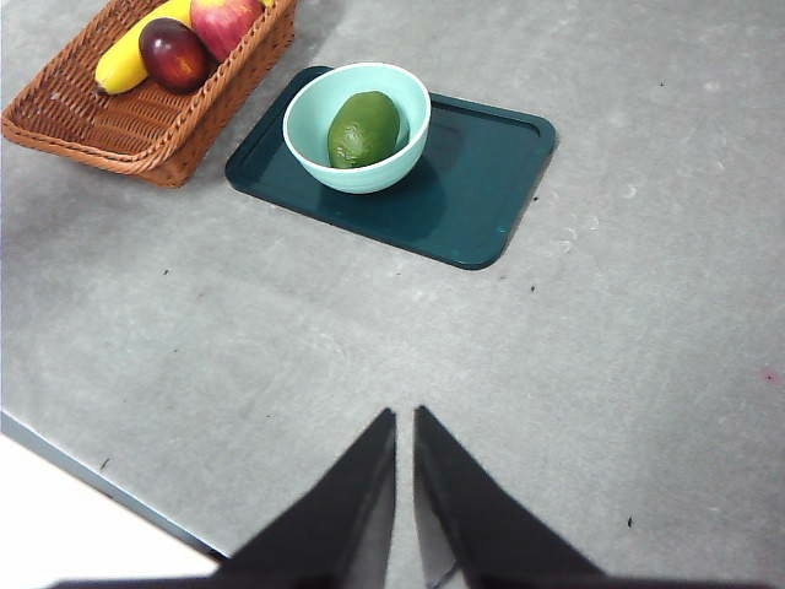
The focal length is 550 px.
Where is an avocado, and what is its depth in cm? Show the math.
Position in the image: (363, 129)
Opposite edges: (329, 130), (398, 130)
Size in pixels = 398 - 329 = 69 px
Physical size: about 5.6 cm
Depth = focal length * physical size / size in pixels = 550 * 5.6 / 69 = 44.6 cm
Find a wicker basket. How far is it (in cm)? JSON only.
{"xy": [140, 131], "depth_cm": 53.7}
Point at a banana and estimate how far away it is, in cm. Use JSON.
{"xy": [120, 70], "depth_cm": 53.3}
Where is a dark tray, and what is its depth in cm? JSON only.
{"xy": [454, 211], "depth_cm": 44.8}
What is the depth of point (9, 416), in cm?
41.2
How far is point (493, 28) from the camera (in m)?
0.56
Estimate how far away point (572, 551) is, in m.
0.07
